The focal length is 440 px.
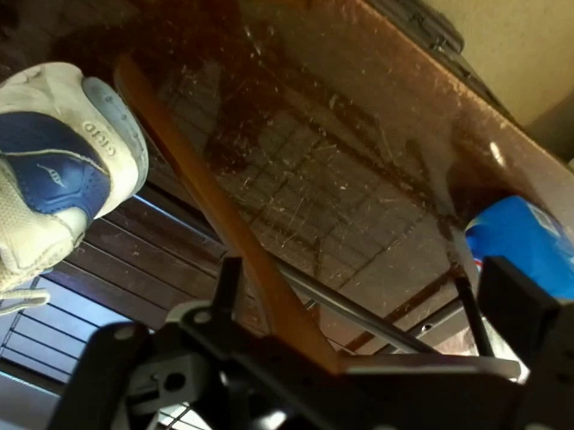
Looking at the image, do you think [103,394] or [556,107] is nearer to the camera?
[103,394]

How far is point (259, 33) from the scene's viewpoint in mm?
356

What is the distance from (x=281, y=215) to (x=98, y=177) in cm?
26.2

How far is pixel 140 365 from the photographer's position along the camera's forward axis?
9.9 cm

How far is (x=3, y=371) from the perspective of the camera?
417 mm

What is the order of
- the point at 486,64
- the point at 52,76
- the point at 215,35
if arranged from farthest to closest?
the point at 486,64
the point at 215,35
the point at 52,76

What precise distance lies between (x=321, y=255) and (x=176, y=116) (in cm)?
21.4

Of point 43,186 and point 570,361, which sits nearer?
point 570,361

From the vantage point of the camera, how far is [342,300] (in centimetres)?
33.2

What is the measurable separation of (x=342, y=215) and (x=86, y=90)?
11.43 inches

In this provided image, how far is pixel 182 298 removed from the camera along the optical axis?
21.02 inches

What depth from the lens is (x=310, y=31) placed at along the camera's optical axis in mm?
351

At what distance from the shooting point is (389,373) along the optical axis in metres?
0.097

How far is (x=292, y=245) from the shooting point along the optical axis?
0.487 metres

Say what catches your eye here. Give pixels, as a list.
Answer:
- hanger [231, 221]

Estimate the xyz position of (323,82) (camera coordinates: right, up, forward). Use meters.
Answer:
(0.031, 0.113, 0.375)

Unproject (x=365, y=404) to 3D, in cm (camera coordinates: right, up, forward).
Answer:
(1.4, -3.3, 7.6)

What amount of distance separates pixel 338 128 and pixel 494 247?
6.90 inches
